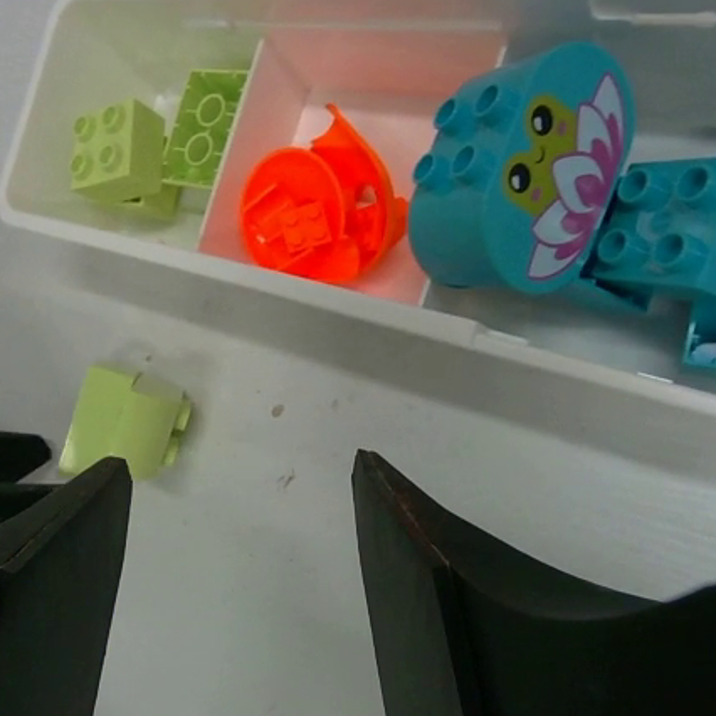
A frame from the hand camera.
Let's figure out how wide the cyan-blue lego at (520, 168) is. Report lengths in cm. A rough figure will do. I'd put it at 5 centimetres.
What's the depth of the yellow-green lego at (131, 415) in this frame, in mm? Depth: 252 millimetres.
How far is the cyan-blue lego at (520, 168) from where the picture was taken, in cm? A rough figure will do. Looks like 16 centimetres.
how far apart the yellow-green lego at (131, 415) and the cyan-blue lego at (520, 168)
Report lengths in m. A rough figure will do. About 0.16 metres apart.
